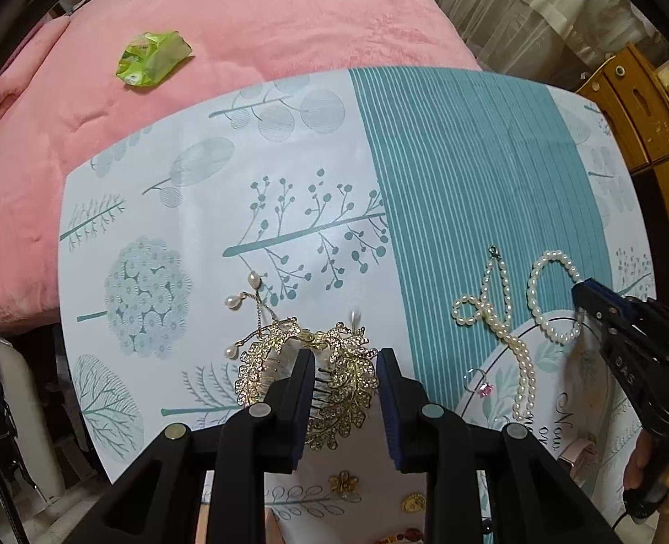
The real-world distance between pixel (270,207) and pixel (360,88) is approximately 12 centimeters.
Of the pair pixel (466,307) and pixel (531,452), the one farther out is pixel (466,307).
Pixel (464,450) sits 5 centimeters from the camera.
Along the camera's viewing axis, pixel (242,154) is 18 centimeters out.
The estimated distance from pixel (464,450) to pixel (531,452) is 2 centimeters.
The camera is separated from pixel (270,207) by 18 centimeters.
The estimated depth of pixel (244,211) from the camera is 18 centimeters.
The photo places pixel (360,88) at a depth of 19 centimeters.
